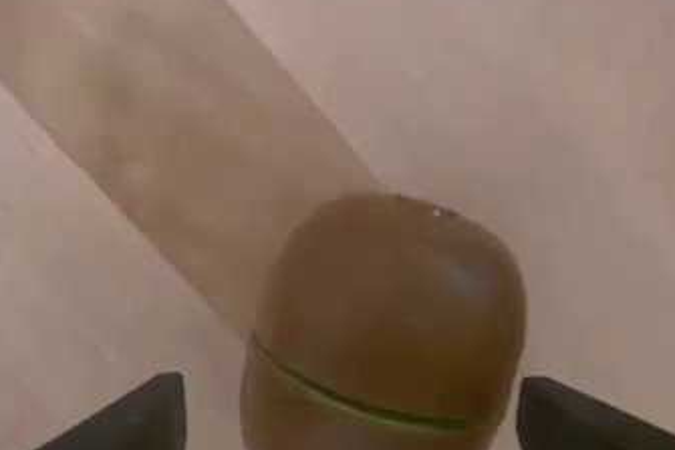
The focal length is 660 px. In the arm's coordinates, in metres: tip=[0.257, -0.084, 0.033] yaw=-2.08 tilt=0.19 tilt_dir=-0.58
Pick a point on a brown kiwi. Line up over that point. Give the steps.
Brown kiwi: at (387, 342)
Where the gripper would land: (365, 414)
Gap right in the image ~ 0.003 m
Gap up in the image ~ 0.012 m
Image right, in the arm's axes = (cos(yaw), sin(yaw)) = (cos(-2.08), sin(-2.08)) = (-0.487, -0.873)
Image up, in the arm's axes = (-sin(yaw), cos(yaw)) = (0.873, -0.487)
Move = gap right * image right + gap up * image up = 0.003 * (-0.487, -0.873) + 0.012 * (0.873, -0.487) = (0.009, -0.008) m
Target = tip + move = (0.257, -0.084) + (0.009, -0.008) = (0.266, -0.092) m
Length of the move = sqrt(0.009**2 + (-0.008)**2) = 0.012 m
Lined up to begin with (within 0.02 m)? 0.012 < 0.02, so yes
